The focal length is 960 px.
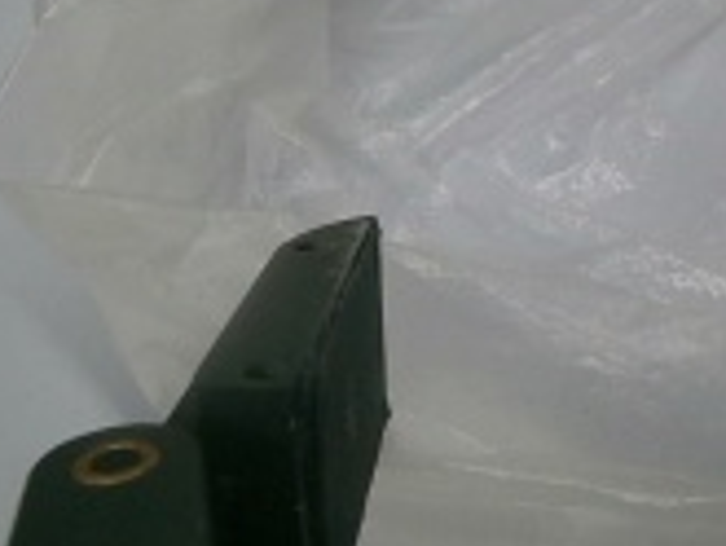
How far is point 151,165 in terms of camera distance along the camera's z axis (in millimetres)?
187

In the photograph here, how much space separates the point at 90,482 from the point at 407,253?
3.47 inches

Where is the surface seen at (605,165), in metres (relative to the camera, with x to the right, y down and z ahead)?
(0.041, -0.018, 0.156)

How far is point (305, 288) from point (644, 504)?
0.053 m

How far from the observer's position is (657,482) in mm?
117

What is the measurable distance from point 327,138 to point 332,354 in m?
0.097

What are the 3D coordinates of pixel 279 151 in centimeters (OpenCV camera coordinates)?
(-1.4, -2.2, 17.9)

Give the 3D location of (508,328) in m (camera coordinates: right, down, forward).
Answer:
(0.022, 0.008, 0.141)

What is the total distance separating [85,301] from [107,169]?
2.9 cm

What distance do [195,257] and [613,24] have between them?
3.39 inches

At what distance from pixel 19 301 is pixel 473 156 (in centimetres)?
8.1

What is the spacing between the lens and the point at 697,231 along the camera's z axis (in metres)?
0.142

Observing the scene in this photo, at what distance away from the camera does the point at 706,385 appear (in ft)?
0.407

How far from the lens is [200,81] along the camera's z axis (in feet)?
0.639

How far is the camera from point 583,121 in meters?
0.162

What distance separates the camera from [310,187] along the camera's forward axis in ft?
0.564

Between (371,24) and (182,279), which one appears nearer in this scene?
(182,279)

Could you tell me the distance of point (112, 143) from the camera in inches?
7.55

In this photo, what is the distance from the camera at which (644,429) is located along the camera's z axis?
4.90 inches
